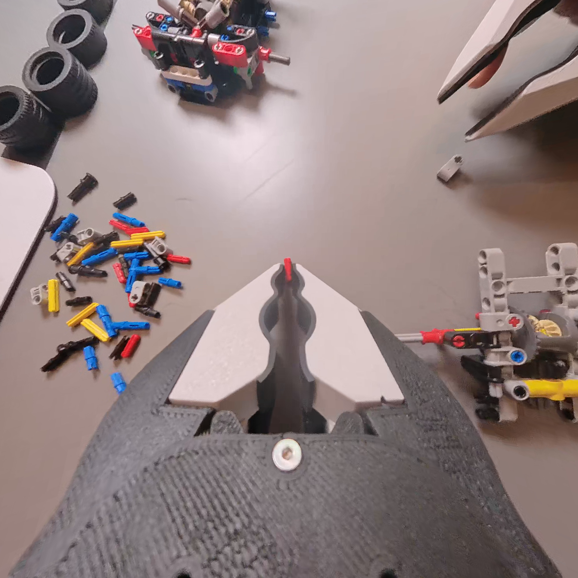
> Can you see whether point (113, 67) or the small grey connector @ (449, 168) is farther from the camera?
point (113, 67)
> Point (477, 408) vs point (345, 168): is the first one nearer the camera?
yes
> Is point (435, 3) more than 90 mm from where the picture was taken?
yes
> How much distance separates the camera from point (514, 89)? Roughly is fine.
161 mm
